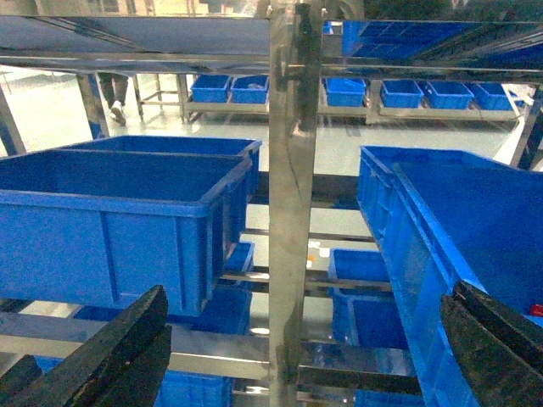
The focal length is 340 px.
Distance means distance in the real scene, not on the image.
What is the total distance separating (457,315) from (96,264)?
475mm

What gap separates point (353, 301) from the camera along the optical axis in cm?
95.3

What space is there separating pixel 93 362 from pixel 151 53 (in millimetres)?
521

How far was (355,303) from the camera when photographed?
0.960m

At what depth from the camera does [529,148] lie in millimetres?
979

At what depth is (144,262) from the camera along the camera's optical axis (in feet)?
1.487

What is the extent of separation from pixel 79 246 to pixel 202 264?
16.4 cm

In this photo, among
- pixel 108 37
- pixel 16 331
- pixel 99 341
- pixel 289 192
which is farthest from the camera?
pixel 16 331

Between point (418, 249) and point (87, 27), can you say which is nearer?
point (87, 27)

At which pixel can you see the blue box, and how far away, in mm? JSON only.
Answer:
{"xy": [424, 255], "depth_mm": 422}

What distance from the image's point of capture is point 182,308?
47.2cm

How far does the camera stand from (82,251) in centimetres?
45.8

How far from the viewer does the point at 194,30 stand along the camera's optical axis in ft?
1.035

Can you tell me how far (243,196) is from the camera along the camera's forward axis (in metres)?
0.732

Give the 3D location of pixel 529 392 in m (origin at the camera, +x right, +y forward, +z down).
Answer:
(0.050, 0.069, 0.036)

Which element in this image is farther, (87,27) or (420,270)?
(420,270)

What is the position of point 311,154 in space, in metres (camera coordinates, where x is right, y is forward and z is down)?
(0.027, 0.283, -0.047)

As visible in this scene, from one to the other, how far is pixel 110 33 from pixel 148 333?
0.364m
